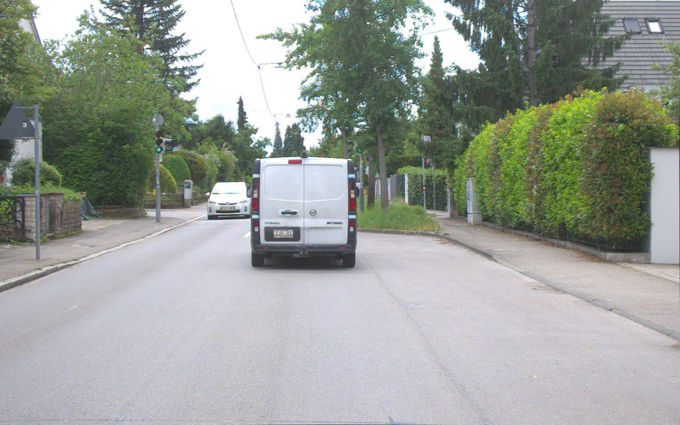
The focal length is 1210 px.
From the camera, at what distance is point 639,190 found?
21.8 metres

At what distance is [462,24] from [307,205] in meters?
27.1

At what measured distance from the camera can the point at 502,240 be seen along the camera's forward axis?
29.9 meters

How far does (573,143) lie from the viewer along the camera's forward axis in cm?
2479

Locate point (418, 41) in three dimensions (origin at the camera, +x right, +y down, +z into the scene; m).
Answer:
(2.51, -5.13, 37.69)

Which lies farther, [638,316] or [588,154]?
[588,154]

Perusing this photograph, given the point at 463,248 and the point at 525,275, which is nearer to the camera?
the point at 525,275

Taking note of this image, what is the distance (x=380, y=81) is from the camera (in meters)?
37.5

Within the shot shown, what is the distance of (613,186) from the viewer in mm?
21822

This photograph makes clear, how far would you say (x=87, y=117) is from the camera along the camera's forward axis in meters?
47.8

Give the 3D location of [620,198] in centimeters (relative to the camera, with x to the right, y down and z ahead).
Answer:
(508, -17, 2183)

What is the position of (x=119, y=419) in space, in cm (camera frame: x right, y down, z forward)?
(-140, 135, 781)

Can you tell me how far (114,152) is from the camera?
46.8m

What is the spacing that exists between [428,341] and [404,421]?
14.0ft

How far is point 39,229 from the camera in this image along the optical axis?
2865 cm

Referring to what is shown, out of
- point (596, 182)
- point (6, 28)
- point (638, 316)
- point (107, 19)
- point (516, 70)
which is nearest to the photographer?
point (638, 316)

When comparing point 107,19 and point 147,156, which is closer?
point 147,156

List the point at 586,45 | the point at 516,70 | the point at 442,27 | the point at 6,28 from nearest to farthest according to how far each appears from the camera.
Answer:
the point at 6,28 → the point at 442,27 → the point at 586,45 → the point at 516,70

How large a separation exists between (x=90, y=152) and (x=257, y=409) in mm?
39747

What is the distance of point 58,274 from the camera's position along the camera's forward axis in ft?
68.9

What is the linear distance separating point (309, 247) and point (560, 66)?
22983 millimetres

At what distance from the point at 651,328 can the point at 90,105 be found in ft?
124

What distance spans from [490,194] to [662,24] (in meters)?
35.2
